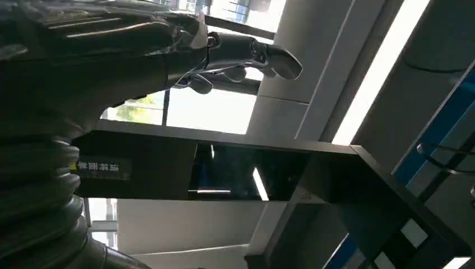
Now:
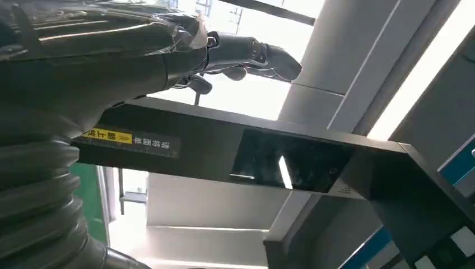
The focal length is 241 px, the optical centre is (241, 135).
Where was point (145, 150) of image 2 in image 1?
[93, 175]
